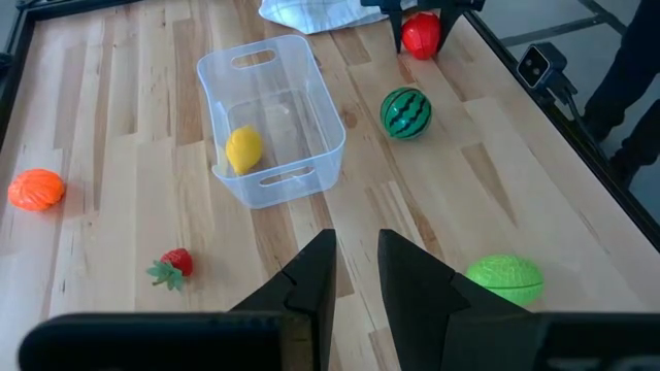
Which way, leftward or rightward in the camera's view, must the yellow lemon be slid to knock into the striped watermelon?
Rightward
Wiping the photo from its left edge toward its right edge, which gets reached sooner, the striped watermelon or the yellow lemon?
The yellow lemon
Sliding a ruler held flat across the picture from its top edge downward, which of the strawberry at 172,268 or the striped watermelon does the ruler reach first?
The striped watermelon
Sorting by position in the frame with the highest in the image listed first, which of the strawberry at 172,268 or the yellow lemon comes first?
The yellow lemon
